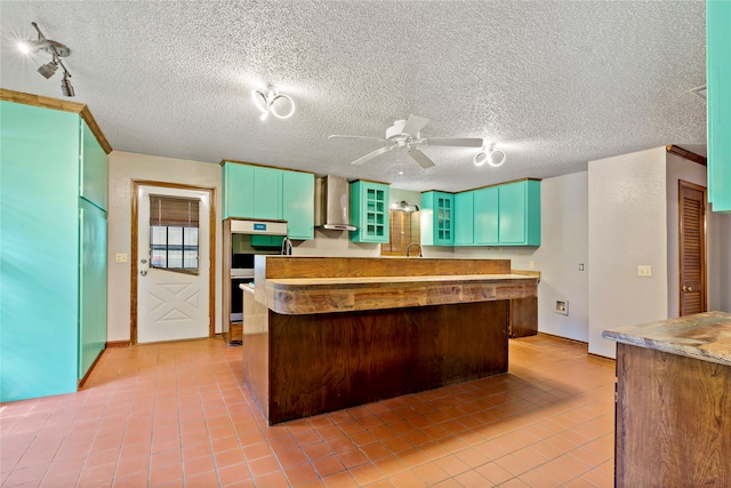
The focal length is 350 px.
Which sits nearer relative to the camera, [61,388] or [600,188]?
[61,388]

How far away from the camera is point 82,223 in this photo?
3016 millimetres

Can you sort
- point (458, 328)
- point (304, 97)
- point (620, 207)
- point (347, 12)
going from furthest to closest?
1. point (620, 207)
2. point (458, 328)
3. point (304, 97)
4. point (347, 12)

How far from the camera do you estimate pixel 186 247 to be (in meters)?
4.59

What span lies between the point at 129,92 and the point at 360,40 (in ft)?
6.02

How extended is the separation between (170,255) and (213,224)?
0.64 m

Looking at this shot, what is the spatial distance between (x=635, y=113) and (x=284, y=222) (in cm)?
387

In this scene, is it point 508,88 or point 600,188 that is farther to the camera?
point 600,188

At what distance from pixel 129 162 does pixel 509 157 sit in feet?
14.9

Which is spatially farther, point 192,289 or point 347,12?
point 192,289

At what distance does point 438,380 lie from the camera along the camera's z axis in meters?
3.13

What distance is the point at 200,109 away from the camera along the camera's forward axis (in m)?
2.89

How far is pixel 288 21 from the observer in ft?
5.83

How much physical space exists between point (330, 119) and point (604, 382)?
3.49 metres

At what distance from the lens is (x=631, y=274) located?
12.6 feet

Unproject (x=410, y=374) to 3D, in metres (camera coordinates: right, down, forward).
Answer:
(0.38, 1.10, 2.98)

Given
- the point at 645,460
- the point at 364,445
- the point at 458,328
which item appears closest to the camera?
the point at 645,460

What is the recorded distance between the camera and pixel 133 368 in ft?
11.5

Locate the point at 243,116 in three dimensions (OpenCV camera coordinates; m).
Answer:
(-1.04, -1.10, 3.03)

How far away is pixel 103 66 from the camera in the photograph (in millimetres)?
2262

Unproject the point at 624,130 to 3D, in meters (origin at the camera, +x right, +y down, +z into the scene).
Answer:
(2.34, -1.02, 3.20)

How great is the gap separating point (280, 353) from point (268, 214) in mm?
2630

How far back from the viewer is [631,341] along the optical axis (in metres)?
1.38
